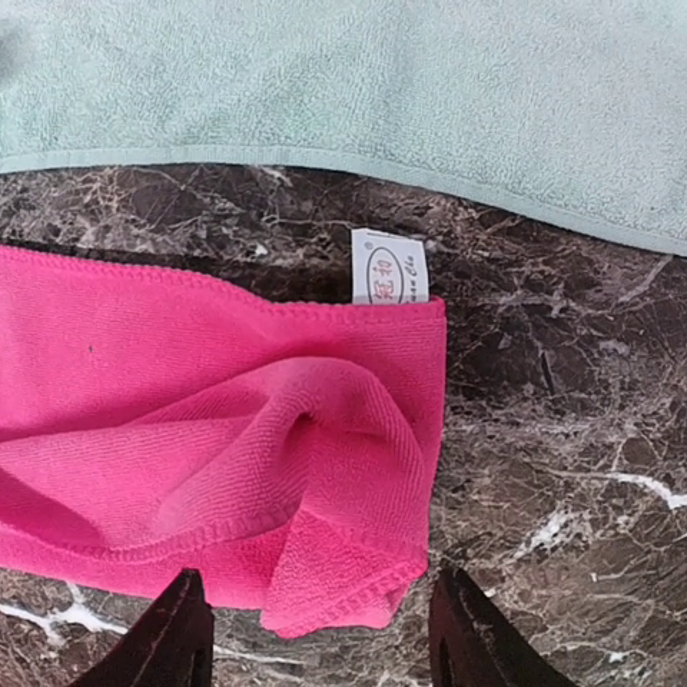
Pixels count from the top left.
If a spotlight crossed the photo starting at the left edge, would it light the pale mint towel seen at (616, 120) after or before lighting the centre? after
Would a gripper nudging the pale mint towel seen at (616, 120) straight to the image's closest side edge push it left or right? right
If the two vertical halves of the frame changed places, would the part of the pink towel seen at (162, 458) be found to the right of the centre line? yes
